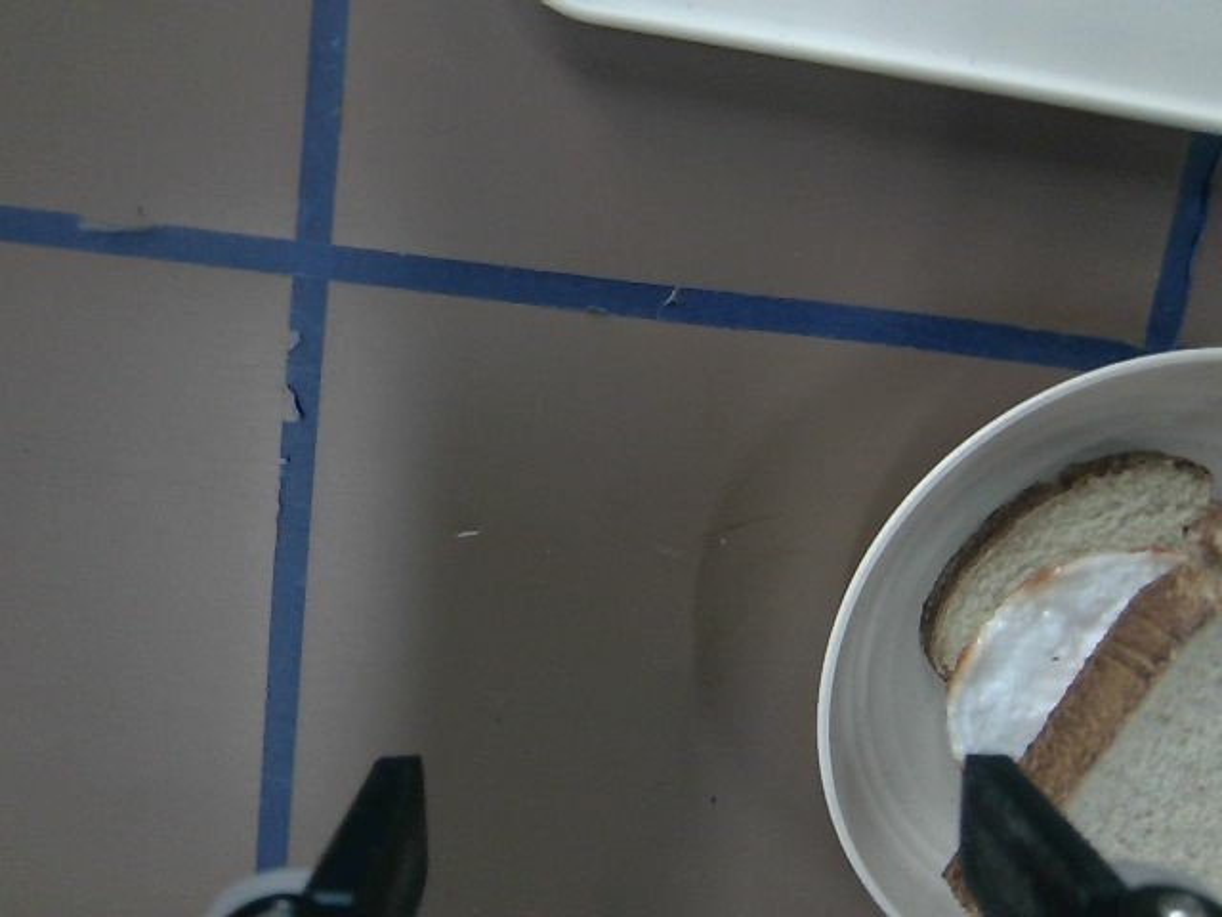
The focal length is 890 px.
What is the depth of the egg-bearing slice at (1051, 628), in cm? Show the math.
Actual size: about 7.1 cm
Edge pixels: (952, 752), (1114, 552)
Size in pixels = sqrt((1114 - 952)^2 + (752 - 552)^2) = 257 px
Distance from the camera = focal length * actual size / size in pixels = 890 * 7.1 / 257 = 24.6 cm
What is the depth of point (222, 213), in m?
0.242
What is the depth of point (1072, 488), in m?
0.245
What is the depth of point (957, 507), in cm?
25.1
